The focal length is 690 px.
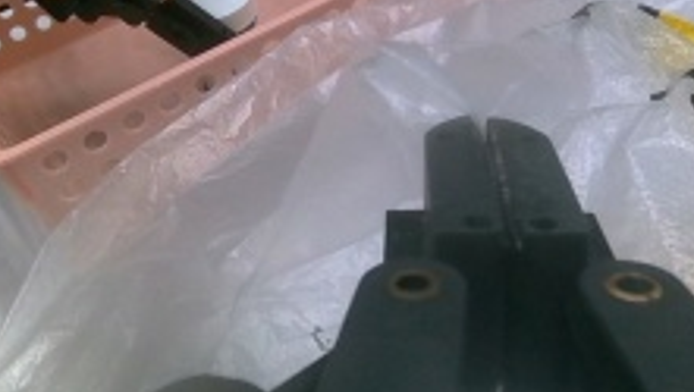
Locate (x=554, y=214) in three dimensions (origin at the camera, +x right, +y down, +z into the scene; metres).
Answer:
(0.024, 0.002, 0.078)

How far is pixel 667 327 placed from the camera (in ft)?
0.198

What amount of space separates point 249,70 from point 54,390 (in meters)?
0.134

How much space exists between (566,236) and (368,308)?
0.024 meters

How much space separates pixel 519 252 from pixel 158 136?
21.2 cm

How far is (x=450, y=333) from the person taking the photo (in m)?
0.062

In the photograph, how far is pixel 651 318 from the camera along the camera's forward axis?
0.062 meters

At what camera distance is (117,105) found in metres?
0.250

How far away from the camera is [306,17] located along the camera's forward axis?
0.274 meters

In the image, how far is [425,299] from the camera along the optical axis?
6.7cm

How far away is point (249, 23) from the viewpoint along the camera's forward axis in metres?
0.342

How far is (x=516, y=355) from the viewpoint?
79 mm

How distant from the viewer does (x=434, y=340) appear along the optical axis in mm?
61

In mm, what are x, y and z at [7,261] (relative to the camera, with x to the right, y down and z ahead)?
(-149, 28, 324)

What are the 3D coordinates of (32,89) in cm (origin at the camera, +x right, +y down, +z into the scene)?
(-17.8, -6.2, 40.6)
